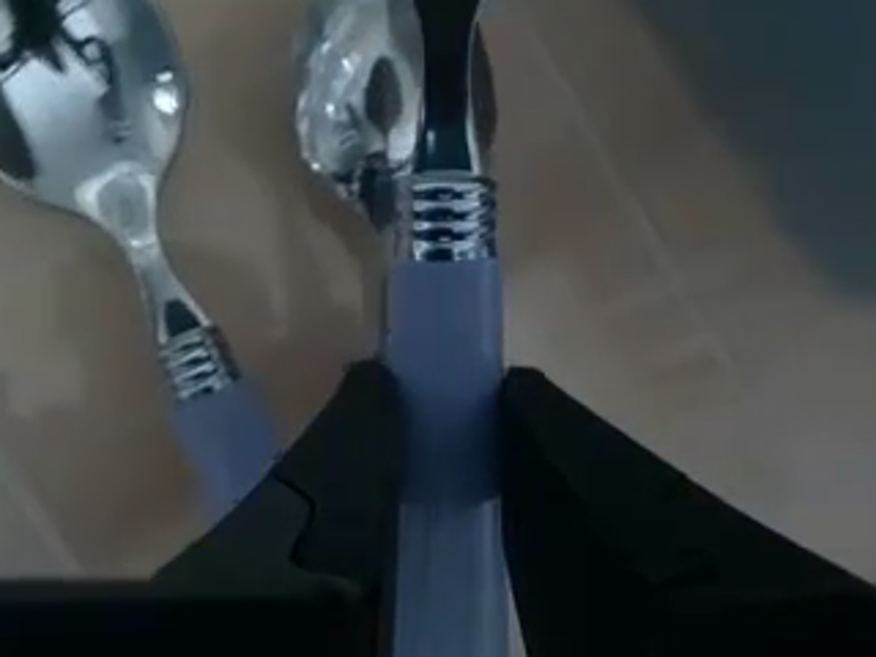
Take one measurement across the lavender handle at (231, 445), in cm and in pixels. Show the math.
True size ≈ 1.4 cm
Edge pixels: (191, 462), (272, 429)
Size in the image = √((272 − 191)² + (462 − 429)²) = 87 px
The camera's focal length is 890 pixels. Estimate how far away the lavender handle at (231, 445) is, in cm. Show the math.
Distance = focal length × true size ÷ size in the image = 890 × 1.4 ÷ 87 = 14.3 cm
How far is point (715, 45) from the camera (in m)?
0.180
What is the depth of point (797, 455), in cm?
18.0
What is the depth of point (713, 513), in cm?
6.9
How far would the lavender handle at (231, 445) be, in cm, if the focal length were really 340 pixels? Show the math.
Distance = focal length × true size ÷ size in the image = 340 × 1.4 ÷ 87 = 5.5 cm
